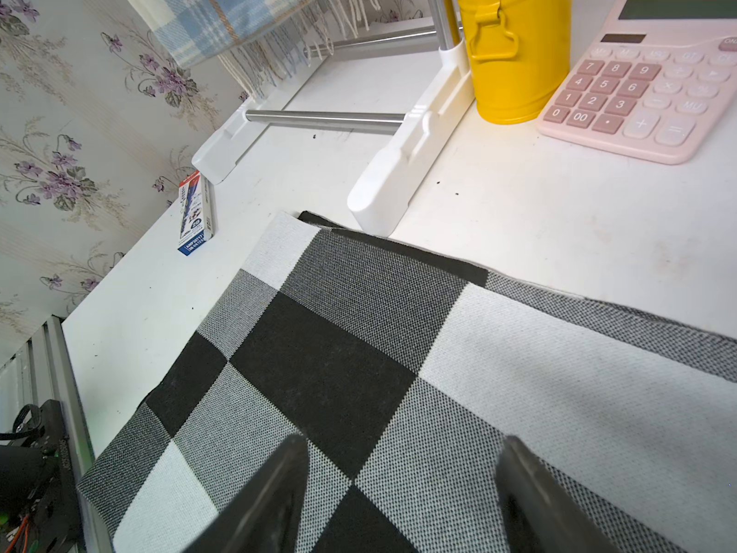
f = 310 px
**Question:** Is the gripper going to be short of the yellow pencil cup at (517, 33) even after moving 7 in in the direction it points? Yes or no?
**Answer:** Yes

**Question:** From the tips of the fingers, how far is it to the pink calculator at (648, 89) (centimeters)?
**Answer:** 31.0 cm

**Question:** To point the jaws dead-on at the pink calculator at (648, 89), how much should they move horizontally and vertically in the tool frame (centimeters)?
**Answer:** 19.7 cm to the right, then 10.1 cm up

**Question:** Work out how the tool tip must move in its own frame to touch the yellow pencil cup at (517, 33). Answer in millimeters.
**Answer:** 94 mm to the right, then 138 mm up, then 238 mm forward

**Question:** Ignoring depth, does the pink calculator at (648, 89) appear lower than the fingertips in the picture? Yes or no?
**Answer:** No

